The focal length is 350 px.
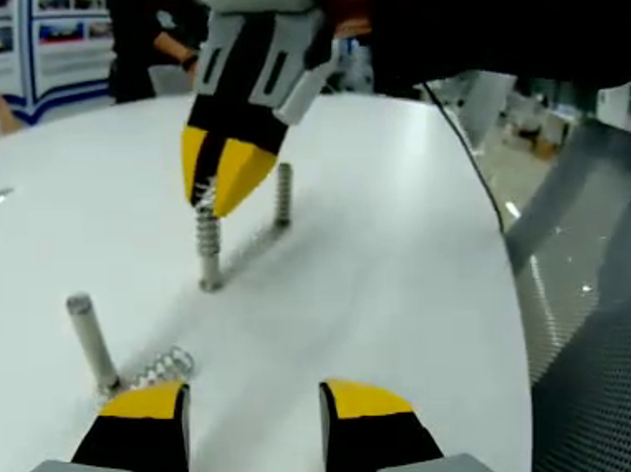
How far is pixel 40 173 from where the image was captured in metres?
0.408

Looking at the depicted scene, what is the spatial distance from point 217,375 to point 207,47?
198 millimetres

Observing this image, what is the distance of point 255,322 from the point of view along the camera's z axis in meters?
0.210

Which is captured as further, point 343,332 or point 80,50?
point 80,50

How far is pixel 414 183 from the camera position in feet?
1.549

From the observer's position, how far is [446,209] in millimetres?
399

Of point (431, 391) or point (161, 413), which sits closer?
point (161, 413)

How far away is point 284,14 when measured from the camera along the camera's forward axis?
6.69 inches

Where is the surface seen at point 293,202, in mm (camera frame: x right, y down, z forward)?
(-23, -35, 376)

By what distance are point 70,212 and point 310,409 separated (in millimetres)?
319

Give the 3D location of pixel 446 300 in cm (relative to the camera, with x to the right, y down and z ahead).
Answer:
(9.8, 4.8, 24.6)

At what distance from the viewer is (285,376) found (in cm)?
17.5

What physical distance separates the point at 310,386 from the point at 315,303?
0.068 m

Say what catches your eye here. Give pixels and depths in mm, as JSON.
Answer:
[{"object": "bare metal pin", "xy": [93, 340], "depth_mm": 127}, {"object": "loose spring", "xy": [166, 368], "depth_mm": 161}]

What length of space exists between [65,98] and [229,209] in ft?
7.735

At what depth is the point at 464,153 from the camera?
2.246 ft

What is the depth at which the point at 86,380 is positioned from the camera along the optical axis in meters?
0.147

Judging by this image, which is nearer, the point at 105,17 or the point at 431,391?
the point at 431,391
